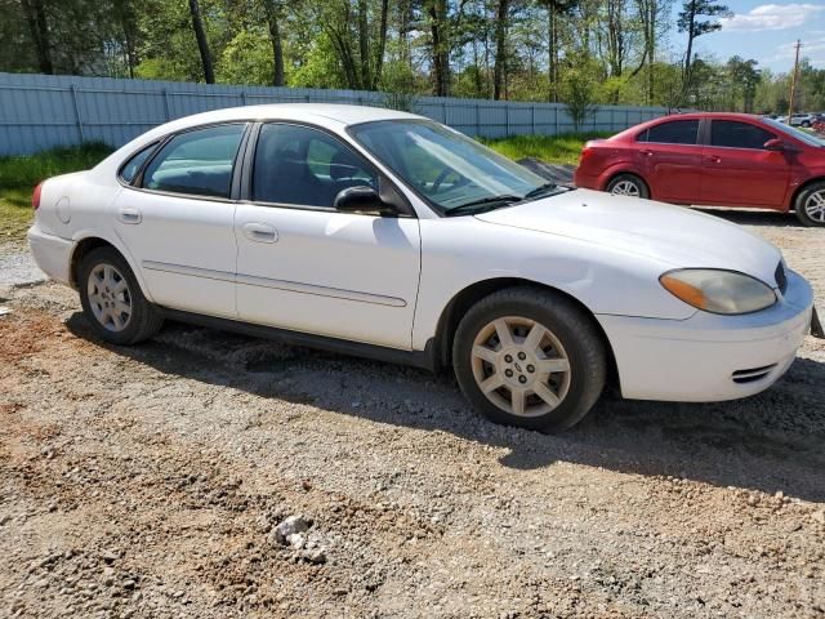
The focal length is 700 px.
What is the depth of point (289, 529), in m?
2.69
